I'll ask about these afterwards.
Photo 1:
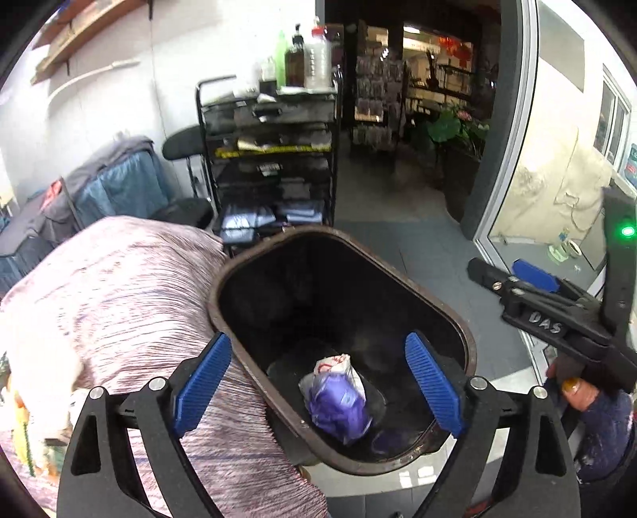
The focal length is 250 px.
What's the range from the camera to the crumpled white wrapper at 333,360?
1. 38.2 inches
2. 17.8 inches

2. 17.8 inches

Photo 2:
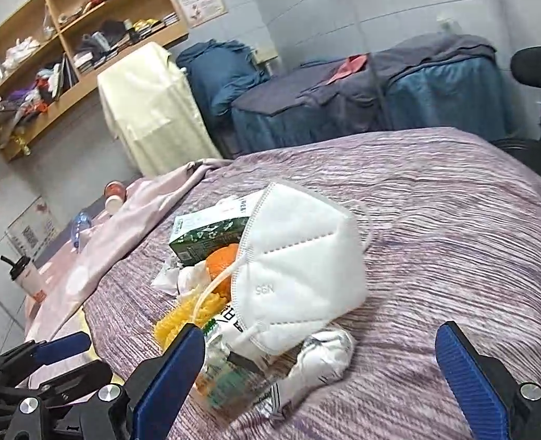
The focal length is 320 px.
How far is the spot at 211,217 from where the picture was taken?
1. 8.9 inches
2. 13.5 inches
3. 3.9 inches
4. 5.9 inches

2. 13.5 inches

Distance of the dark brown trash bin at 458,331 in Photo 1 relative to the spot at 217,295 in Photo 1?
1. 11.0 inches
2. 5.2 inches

1. 11.0 inches

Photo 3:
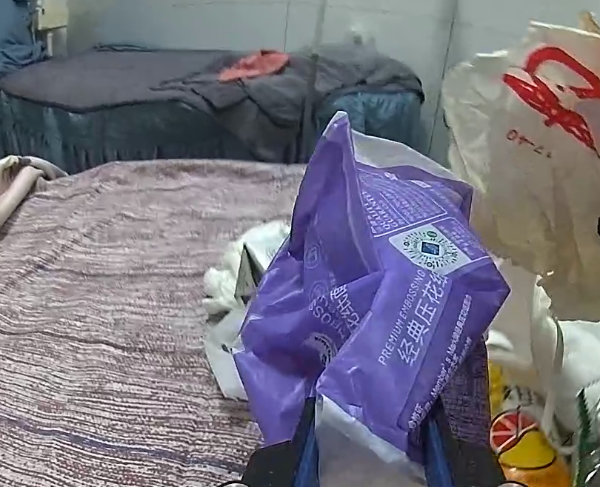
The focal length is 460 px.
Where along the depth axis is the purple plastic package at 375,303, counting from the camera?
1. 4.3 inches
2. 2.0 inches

1. 4.3 inches

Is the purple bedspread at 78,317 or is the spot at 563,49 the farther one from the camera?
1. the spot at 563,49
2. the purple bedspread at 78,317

2. the purple bedspread at 78,317

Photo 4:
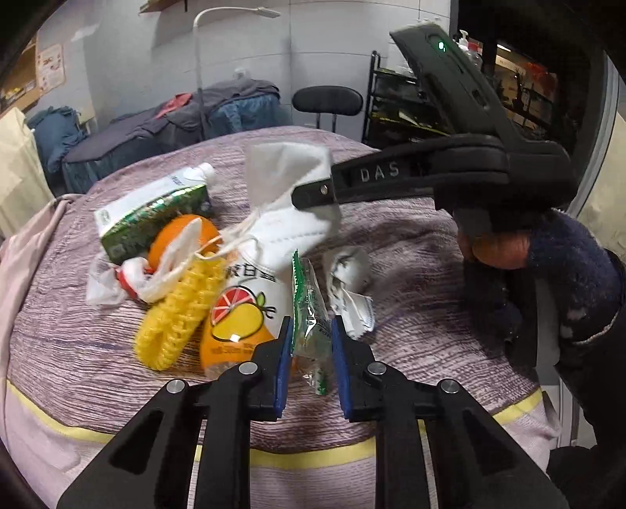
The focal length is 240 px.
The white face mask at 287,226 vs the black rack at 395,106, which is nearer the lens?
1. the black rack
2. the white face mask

2. the white face mask

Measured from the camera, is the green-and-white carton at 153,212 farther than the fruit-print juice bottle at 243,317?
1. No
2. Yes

2. Yes

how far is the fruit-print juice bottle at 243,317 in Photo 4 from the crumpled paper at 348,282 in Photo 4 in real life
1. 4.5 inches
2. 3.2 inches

2. 3.2 inches

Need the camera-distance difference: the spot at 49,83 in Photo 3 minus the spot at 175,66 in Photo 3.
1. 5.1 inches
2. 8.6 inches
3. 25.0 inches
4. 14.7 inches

2. 8.6 inches

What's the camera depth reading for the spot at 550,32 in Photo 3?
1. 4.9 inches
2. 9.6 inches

1. 4.9 inches

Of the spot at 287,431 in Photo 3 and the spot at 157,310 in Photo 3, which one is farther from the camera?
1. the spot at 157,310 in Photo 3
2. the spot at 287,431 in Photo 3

1. the spot at 157,310 in Photo 3

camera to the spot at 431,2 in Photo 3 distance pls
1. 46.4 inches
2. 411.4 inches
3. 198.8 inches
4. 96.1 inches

1. 46.4 inches

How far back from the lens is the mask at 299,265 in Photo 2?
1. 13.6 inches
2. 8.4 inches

2. 8.4 inches

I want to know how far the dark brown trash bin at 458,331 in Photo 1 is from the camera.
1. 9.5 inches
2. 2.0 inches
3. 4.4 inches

1. 9.5 inches

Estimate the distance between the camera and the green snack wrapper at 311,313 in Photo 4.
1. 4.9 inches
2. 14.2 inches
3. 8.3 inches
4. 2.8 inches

1. 4.9 inches

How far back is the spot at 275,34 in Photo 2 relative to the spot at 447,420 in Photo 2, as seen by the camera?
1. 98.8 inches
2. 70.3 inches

1. 98.8 inches

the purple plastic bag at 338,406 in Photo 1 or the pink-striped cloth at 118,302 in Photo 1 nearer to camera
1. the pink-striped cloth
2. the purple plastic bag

1. the pink-striped cloth

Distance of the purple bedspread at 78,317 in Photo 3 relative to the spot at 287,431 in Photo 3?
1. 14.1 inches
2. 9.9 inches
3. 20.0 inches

2. 9.9 inches

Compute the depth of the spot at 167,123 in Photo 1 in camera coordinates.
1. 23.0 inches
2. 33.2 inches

2. 33.2 inches

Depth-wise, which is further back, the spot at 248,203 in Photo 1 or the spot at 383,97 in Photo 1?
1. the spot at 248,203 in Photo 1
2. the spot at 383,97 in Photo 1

2. the spot at 383,97 in Photo 1

